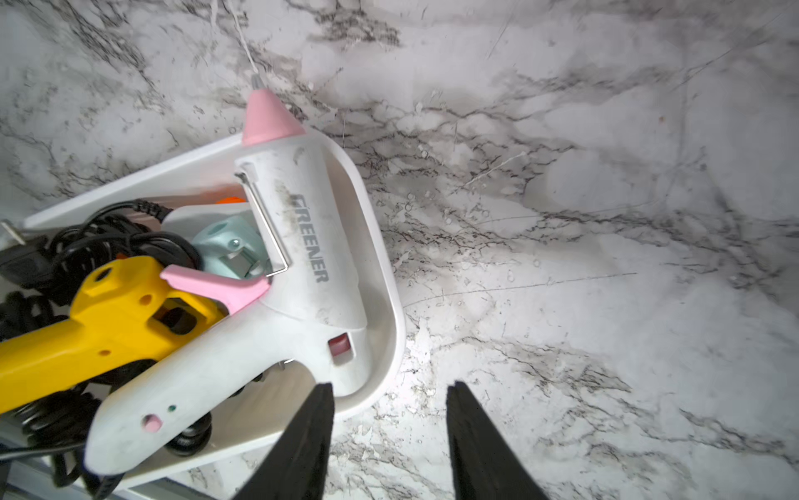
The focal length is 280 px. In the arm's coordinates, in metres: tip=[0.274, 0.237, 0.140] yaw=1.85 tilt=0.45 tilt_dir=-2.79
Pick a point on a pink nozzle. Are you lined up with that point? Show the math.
Pink nozzle: at (271, 120)
Spot straight below the gripper: (394, 340)
Error right in the picture ≈ -0.059 m
Error up in the picture ≈ 0.104 m
Picture right, in the arm's axes = (cos(yaw), sin(yaw)) = (cos(1.85), sin(1.85)) = (-0.276, 0.961)
Picture up, in the arm's axes = (-sin(yaw), cos(yaw)) = (-0.961, -0.276)
Move = error right * picture right + error up * picture up = -0.059 * (-0.276, 0.961) + 0.104 * (-0.961, -0.276) = (-0.084, -0.085) m
Target = tip + move = (0.274, 0.237) + (-0.084, -0.085) = (0.190, 0.152) m
Distance to move = sqrt((-0.084)^2 + (-0.085)^2) = 0.120 m
Lined up (within 0.02 m)? 0.120 >= 0.02, so no
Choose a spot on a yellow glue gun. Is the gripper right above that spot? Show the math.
Yellow glue gun: at (86, 337)
Spot straight below the gripper: (394, 340)
Error right in the picture ≈ -0.142 m
Error up in the picture ≈ 0.008 m
Picture right, in the arm's axes = (cos(yaw), sin(yaw)) = (cos(1.85), sin(1.85)) = (-0.276, 0.961)
Picture up, in the arm's axes = (-sin(yaw), cos(yaw)) = (-0.961, -0.276)
Move = error right * picture right + error up * picture up = -0.142 * (-0.276, 0.961) + 0.008 * (-0.961, -0.276) = (0.032, -0.139) m
Target = tip + move = (0.274, 0.237) + (0.032, -0.139) = (0.306, 0.098) m
Distance to move = sqrt(0.032^2 + (-0.139)^2) = 0.143 m
Lined up (within 0.02 m)? 0.143 >= 0.02, so no
